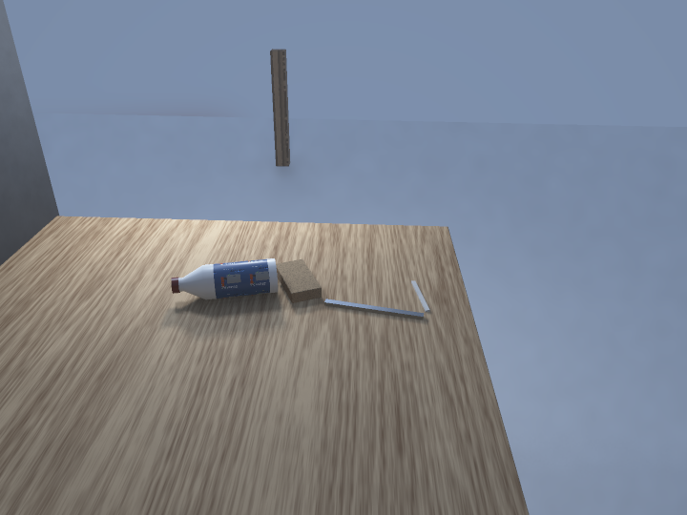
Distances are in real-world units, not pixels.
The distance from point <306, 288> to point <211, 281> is 7.0 in.
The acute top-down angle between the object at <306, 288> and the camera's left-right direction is 68 deg.
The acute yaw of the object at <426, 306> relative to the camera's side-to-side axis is 81 deg.
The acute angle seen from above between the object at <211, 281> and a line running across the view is 12 deg.
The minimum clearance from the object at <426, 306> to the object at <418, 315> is 0.6 in.
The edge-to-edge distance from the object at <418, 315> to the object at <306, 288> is 0.7 in.
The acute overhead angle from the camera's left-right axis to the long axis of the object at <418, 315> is 14 deg.
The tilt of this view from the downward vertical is 61 deg.
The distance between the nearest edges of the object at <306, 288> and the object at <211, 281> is 0.3 in.
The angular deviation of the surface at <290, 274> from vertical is 90 deg.
